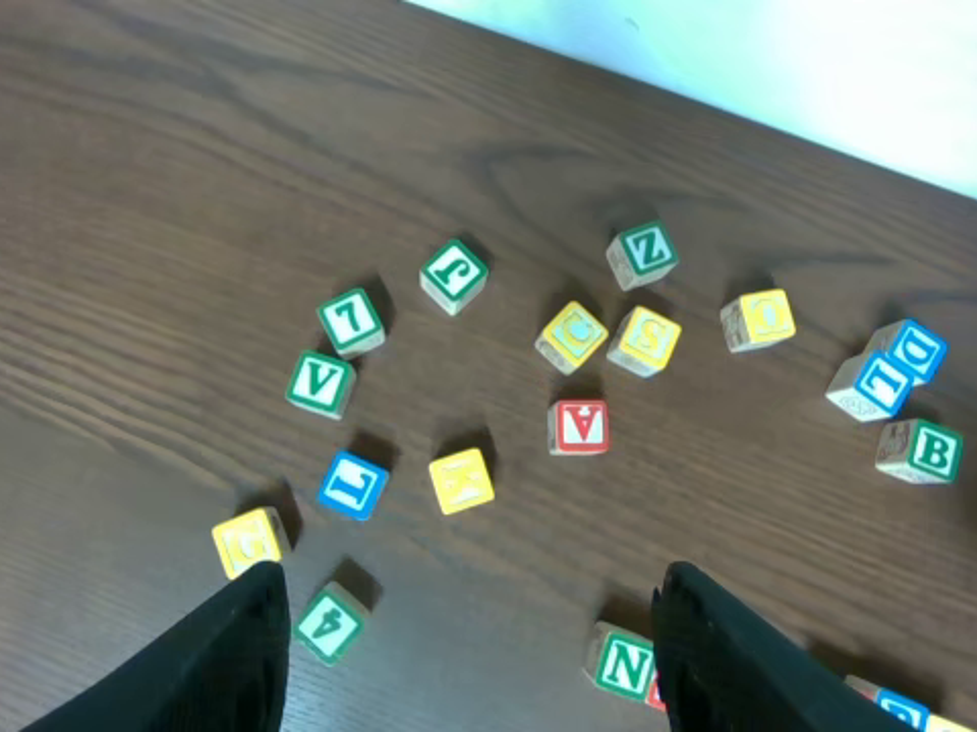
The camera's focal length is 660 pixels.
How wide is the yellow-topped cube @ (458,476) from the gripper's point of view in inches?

1.2 inches

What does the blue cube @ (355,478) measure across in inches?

1.2 inches

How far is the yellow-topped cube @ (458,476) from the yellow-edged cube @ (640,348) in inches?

5.1 inches

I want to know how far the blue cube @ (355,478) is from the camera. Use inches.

14.5 inches

